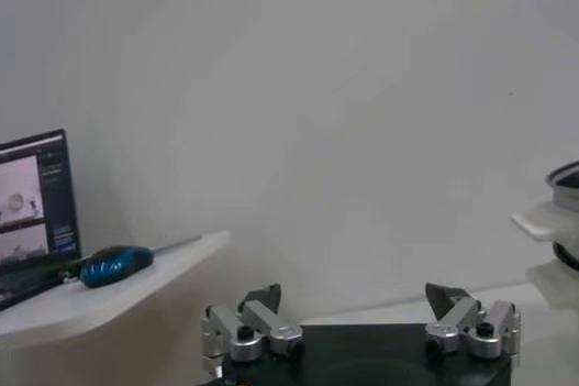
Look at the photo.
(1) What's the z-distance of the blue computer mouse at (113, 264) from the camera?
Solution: The camera is 422 millimeters from the blue computer mouse at (113, 264).
